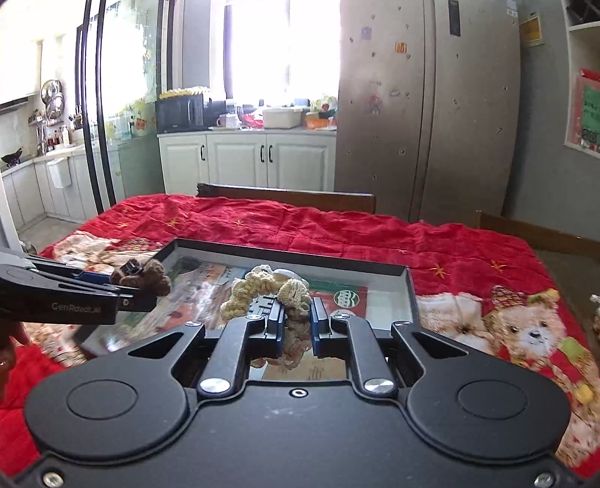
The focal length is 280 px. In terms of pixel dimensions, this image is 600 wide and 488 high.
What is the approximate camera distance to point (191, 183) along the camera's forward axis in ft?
6.45

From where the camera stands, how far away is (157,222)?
50.0 centimetres

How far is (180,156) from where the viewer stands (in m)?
1.89

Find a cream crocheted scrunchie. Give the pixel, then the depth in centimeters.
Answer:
(262, 287), 14.7 centimeters

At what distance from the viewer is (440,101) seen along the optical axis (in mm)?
1047

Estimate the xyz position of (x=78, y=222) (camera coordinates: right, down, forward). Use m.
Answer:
(-2.325, -0.140, 2.287)

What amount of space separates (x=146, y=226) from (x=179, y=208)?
8.3 cm

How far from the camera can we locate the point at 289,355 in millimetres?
127

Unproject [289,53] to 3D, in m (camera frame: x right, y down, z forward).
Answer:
(-0.064, -1.394, 1.807)

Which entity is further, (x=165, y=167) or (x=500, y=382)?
(x=165, y=167)

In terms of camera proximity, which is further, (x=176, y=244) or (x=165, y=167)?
(x=165, y=167)

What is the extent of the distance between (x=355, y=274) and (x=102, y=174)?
75.88 inches

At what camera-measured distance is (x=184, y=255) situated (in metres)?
0.38

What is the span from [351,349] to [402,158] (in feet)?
4.25

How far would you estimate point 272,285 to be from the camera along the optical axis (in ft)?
0.48

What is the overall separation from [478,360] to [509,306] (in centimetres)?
33.4

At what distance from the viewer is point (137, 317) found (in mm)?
277

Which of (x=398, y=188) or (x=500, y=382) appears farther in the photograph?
(x=398, y=188)
